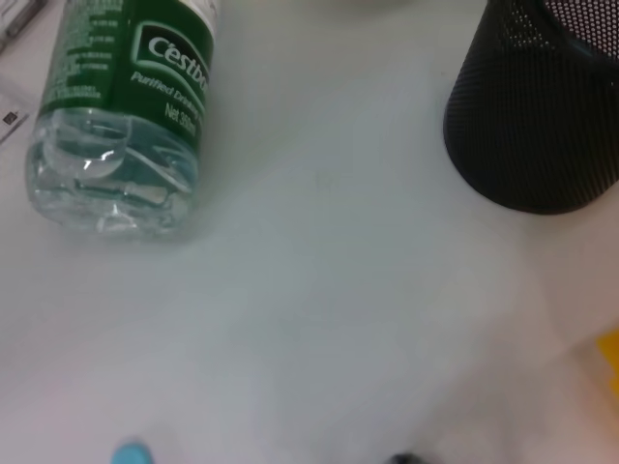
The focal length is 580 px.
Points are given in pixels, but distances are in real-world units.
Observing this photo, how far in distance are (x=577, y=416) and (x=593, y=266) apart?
6.0cm

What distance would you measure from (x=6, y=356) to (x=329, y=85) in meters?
0.18

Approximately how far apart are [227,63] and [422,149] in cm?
9.9

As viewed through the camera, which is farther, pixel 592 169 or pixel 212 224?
pixel 212 224

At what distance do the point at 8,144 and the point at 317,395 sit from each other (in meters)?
0.17

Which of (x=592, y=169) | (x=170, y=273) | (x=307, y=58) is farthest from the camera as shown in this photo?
(x=307, y=58)

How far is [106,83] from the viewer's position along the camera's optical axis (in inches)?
7.95

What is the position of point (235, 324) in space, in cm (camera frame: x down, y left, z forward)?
(3.6, 3.2, 23.4)

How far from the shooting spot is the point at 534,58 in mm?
176

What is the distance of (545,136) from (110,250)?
173mm

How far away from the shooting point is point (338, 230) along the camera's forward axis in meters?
0.25

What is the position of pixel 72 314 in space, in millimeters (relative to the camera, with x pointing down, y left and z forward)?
(32, 97, 235)

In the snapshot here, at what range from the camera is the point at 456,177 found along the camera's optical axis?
25.4 cm

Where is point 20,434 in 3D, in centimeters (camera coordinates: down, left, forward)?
(7.5, 11.0, 22.0)

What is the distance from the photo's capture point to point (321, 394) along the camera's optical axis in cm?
22.5

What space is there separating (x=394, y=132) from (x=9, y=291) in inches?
6.86

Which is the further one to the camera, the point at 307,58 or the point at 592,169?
the point at 307,58

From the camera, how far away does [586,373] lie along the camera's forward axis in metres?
0.23

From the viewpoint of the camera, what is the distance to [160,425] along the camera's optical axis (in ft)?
0.73

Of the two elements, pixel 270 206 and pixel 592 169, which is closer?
pixel 592 169

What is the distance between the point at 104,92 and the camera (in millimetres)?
201

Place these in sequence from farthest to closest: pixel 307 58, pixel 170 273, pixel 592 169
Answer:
1. pixel 307 58
2. pixel 170 273
3. pixel 592 169

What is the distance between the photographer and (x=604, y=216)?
249 mm
